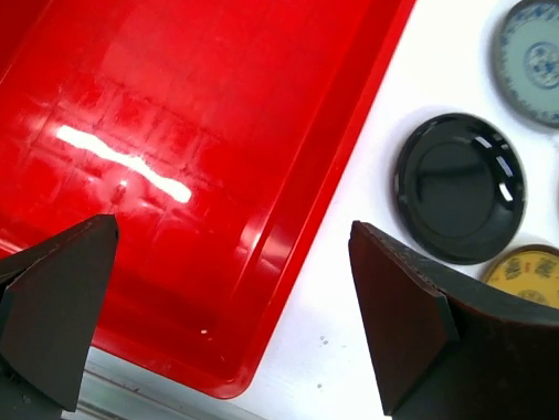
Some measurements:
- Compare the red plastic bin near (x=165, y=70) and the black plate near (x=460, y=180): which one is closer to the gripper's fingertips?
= red plastic bin
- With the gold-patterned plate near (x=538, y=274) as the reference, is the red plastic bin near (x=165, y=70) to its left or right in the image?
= left
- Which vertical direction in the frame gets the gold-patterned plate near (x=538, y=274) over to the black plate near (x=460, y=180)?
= up
